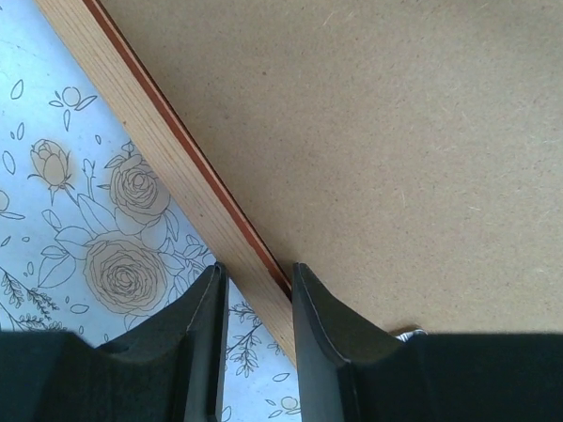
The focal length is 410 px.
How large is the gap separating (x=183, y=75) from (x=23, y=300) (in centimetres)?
13.4

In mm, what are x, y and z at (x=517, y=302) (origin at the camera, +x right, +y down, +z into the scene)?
(84, 32, 145)

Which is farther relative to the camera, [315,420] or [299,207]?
[299,207]

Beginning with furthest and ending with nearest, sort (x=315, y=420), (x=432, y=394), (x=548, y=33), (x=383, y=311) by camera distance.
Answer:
(x=383, y=311) > (x=548, y=33) > (x=315, y=420) > (x=432, y=394)

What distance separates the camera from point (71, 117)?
156mm

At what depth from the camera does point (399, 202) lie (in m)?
0.140

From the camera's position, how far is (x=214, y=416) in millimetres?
98

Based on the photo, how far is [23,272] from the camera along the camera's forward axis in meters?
0.180

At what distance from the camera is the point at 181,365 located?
6.2 centimetres

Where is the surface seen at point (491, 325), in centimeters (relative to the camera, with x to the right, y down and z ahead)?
(7.6, 4.2, 14.8)

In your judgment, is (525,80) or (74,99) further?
(74,99)

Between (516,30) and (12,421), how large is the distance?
14.6cm

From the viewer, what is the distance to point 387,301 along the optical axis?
0.151 meters

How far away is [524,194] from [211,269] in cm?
10.6

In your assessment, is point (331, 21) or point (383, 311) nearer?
point (331, 21)

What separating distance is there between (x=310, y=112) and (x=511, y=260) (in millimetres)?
86

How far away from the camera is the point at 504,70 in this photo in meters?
0.125

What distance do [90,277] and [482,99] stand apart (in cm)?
16.8

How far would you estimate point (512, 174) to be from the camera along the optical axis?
0.436ft

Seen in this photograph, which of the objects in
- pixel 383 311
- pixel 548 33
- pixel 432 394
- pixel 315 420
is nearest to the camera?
pixel 432 394

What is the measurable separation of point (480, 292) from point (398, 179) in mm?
51

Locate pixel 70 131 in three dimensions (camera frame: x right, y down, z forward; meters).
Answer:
(-0.084, -0.032, 0.158)

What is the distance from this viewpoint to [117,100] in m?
0.127
